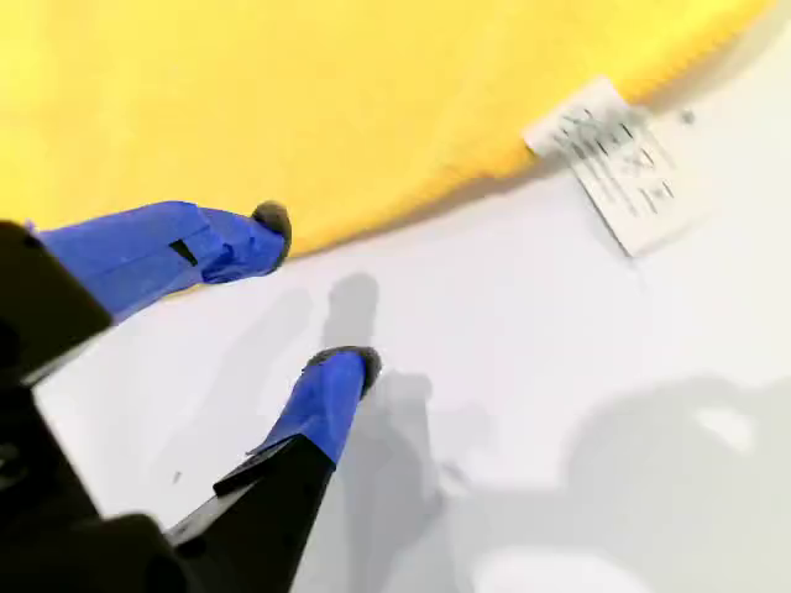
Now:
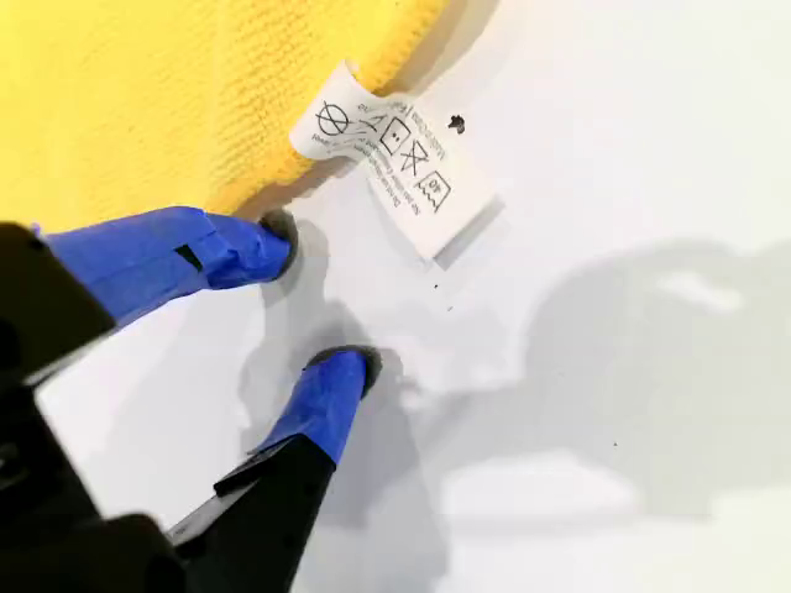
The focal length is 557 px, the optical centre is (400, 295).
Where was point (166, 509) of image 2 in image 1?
hidden
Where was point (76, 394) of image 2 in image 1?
[189, 367]
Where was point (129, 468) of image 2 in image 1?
[234, 447]
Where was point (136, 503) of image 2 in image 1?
hidden
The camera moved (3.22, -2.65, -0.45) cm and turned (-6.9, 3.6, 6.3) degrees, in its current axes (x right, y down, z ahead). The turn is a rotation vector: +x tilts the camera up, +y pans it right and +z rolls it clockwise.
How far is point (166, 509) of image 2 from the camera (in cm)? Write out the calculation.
Same point in image 1: hidden, so can't triangulate
Estimated depth ≈ 19.6 cm
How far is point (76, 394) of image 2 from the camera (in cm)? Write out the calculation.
Same point in image 1: (189, 367)
Lens distortion: small
Without the rotation = (189, 367) rotated by (6.9, -3.6, -6.3) degrees = (156, 326)
Shift in x = 156 − 76 = 80 px
Pixels from centre = 156 − 400 = -244 px
Depth = (focal length × move right − pixels from centre × move ahead) ÷ shift = (557 × 3.22 − (-244) × (-0.45)) ÷ 80 = (1793.54 − 109.8) ÷ 80 = 1683.74 ÷ 80 = 21.0 cm
